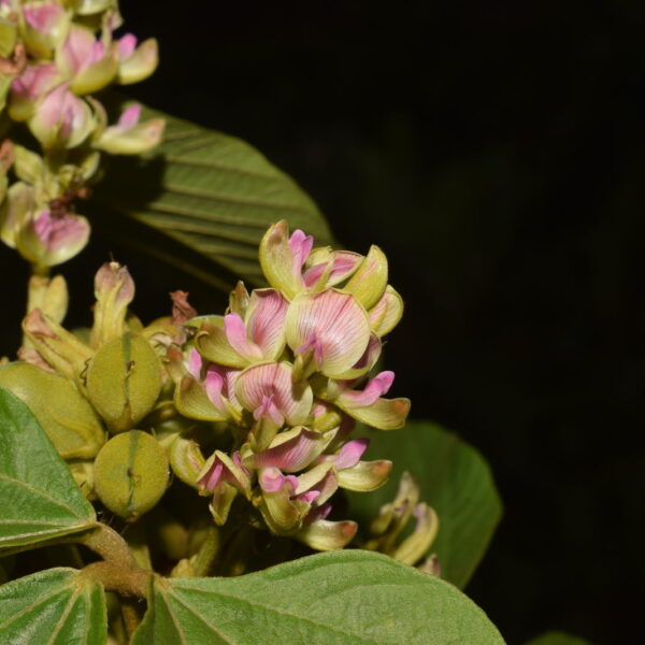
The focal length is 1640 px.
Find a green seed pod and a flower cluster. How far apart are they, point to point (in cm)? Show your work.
Green seed pod: pixel (124, 381), depth ~ 18.1 cm
Flower cluster: pixel (290, 386), depth ~ 17.2 cm
Offset across the image ~ 1.9 cm
Depth offset = 18.1 - 17.2 = 0.9 cm
Distance = sqrt(offset across the image**2 + depth offset**2) = sqrt(1.9**2 + 0.9**2) = 2.1 cm
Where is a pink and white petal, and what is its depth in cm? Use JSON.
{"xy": [329, 329], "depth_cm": 17.1}
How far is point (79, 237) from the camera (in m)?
0.221
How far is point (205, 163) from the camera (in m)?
0.264
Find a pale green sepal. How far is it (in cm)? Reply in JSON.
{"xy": [369, 278], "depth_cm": 17.7}
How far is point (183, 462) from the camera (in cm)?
18.0
